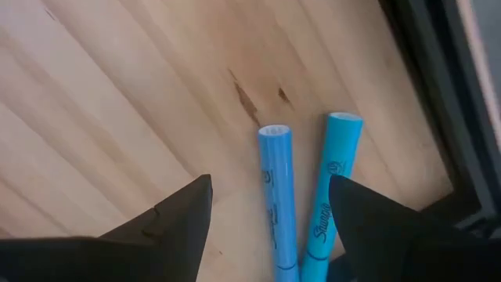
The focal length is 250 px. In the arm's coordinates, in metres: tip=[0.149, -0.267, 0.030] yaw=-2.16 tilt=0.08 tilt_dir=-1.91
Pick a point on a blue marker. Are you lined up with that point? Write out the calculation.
Blue marker: pixel (275, 134)
Going straight down, the gripper lands at: (263, 160)
Error right in the image: about 0.006 m
Error up in the image: about 0.015 m
Image right, in the arm's axes = (cos(yaw), sin(yaw)) = (cos(-2.16), sin(-2.16)) = (-0.556, -0.831)
Image up, in the arm's axes = (-sin(yaw), cos(yaw)) = (0.831, -0.556)
Move = error right * image right + error up * image up = 0.006 * (-0.556, -0.831) + 0.015 * (0.831, -0.556) = (0.009, -0.013) m
Goal = tip + move = (0.149, -0.267) + (0.009, -0.013) = (0.158, -0.280) m
Length of the move = sqrt(0.009^2 + (-0.013)^2) = 0.016 m
Lined up (within 0.02 m)? 0.016 < 0.02, so yes
